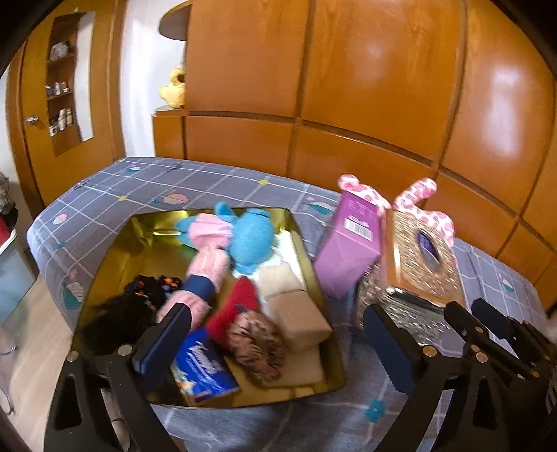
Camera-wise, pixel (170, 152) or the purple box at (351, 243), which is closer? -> purple box at (351, 243)
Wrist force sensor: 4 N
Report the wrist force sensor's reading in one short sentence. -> The wrist force sensor reads 4 N.
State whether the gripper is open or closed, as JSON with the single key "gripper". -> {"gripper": "open"}
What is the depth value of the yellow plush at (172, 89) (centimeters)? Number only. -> 56.8
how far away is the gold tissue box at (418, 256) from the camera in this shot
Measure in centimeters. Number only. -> 20.3
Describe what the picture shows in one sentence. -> Two black gripper arms reach over a bed with a patterned sheet, where a round container full of soft toys and other items sits beside a purple box, a shiny gold and silver box and a pink spotted plush, in front of wooden panels.
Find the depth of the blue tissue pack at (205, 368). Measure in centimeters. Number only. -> 16.6
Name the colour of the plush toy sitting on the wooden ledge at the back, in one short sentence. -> The plush toy on the ledge is yellow.
